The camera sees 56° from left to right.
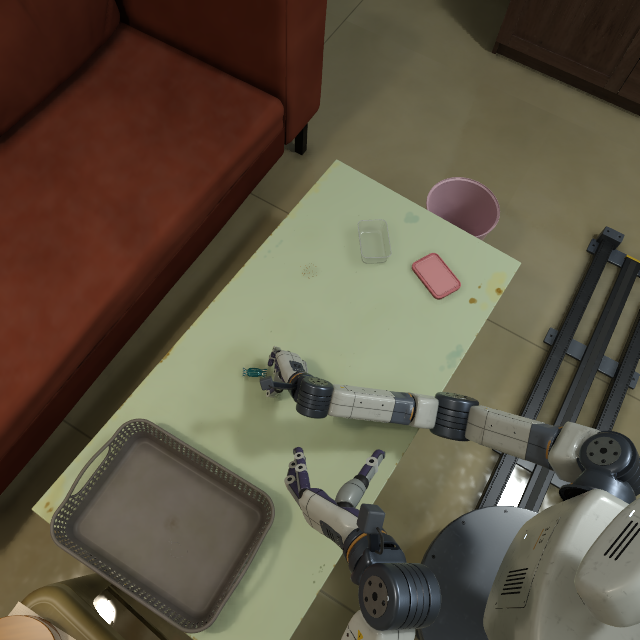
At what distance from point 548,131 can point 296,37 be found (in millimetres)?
1169

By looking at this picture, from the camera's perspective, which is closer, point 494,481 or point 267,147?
point 494,481

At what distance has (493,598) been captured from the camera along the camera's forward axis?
1099 mm

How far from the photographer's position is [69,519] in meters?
1.277

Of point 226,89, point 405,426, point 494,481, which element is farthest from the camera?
point 226,89

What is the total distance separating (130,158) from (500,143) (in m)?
1.391

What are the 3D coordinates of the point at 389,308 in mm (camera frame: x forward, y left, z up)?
(1570, -181, 30)

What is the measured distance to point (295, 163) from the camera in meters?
2.222

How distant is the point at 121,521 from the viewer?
1.306 m

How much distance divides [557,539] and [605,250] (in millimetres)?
1409

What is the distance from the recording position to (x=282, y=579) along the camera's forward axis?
4.178 ft

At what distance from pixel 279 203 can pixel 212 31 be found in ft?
1.941

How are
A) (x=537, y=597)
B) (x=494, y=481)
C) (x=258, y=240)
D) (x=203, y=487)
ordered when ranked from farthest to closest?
(x=258, y=240), (x=494, y=481), (x=203, y=487), (x=537, y=597)

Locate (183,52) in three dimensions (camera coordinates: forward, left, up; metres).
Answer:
(1.910, 0.433, 0.849)

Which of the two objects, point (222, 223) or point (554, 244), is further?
point (554, 244)

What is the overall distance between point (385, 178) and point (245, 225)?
1.801ft

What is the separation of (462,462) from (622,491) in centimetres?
77.3

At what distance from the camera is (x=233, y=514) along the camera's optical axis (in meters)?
1.324

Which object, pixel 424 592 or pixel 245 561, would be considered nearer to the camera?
pixel 424 592

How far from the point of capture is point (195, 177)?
1693mm

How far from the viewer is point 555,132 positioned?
235.7cm

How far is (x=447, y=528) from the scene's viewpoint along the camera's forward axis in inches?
56.41

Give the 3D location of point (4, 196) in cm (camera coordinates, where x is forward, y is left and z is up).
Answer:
(163.0, 85.4, 33.4)
